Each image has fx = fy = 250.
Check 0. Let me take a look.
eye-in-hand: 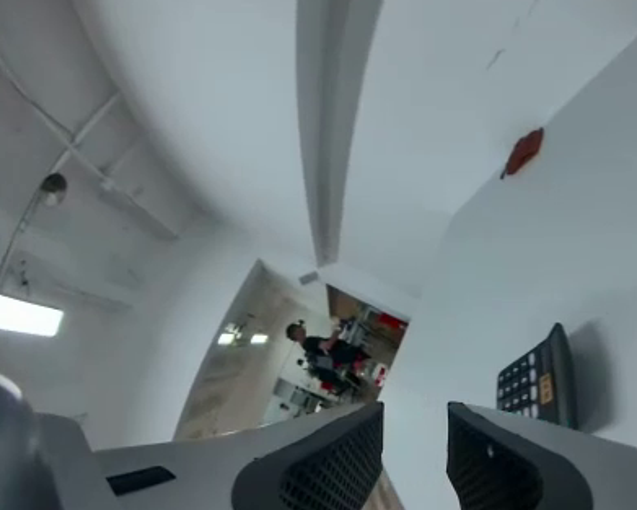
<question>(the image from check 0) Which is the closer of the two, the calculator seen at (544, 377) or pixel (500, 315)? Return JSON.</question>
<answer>{"answer": "calculator seen at (544, 377)"}</answer>
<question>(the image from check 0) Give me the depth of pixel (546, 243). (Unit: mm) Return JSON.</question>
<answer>{"answer_mm": 292}</answer>
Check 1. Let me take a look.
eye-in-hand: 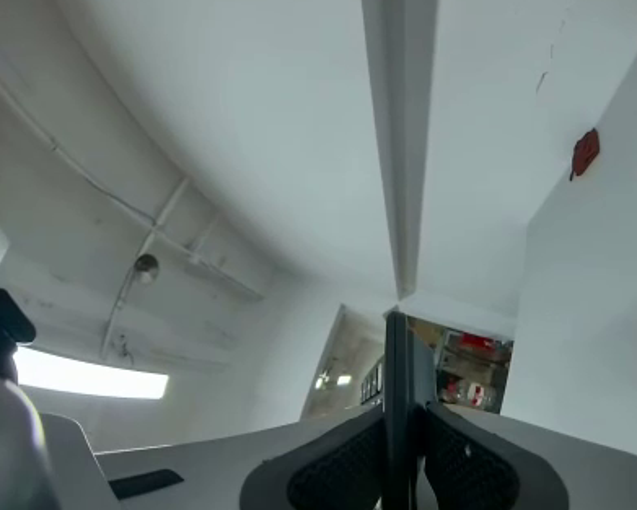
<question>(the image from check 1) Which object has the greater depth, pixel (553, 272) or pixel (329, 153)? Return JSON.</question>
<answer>{"answer": "pixel (329, 153)"}</answer>
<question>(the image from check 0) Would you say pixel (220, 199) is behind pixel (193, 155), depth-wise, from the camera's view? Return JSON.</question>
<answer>{"answer": true}</answer>
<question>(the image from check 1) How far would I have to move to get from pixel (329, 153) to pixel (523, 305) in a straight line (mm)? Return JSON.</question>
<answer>{"answer_mm": 958}</answer>
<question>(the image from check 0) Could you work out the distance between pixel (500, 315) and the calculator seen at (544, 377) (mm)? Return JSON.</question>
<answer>{"answer_mm": 233}</answer>
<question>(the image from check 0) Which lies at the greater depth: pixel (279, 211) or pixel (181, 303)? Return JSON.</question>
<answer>{"answer": "pixel (181, 303)"}</answer>
